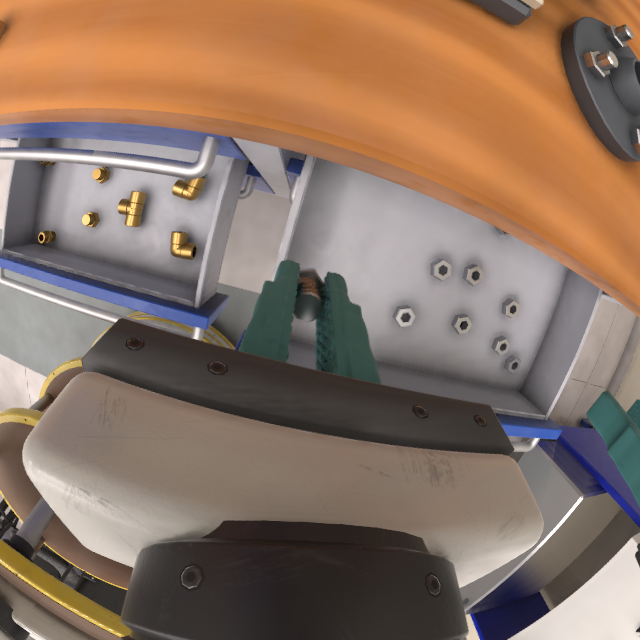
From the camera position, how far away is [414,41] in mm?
111

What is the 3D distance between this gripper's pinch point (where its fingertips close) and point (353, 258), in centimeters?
18.7

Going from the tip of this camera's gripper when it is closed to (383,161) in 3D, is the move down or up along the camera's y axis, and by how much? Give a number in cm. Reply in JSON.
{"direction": "up", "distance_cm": 5.5}

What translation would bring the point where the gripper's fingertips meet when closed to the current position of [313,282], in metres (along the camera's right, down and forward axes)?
(0.003, -0.002, 0.004)

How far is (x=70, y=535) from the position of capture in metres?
0.415

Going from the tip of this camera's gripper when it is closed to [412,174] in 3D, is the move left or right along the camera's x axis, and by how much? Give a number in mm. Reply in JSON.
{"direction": "right", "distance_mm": 53}

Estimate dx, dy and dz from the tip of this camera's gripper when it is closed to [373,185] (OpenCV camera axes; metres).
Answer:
(0.068, -0.133, 0.150)

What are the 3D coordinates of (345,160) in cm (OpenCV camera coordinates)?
(1.4, -8.6, 15.5)

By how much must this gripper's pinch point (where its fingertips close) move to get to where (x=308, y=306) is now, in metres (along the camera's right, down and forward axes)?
(0.001, 0.014, -0.027)

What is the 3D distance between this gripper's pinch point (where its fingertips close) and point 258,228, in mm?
793

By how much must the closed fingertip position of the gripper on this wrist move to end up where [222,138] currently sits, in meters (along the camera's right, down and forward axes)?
(-0.079, -0.139, 0.052)

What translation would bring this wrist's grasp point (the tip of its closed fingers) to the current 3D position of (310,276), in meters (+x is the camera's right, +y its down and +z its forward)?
(0.001, -0.007, 0.013)

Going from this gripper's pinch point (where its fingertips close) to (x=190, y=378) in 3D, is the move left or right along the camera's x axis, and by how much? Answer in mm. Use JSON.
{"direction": "left", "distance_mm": 20}

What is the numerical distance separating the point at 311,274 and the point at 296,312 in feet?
0.156

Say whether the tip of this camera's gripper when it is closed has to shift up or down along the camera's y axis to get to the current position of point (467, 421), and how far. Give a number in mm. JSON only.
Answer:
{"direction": "down", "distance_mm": 48}

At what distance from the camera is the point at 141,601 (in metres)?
0.026

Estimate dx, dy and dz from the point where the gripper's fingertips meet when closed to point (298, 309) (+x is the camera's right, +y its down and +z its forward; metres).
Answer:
(-0.004, 0.015, -0.027)

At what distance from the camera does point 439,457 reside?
6.1 centimetres
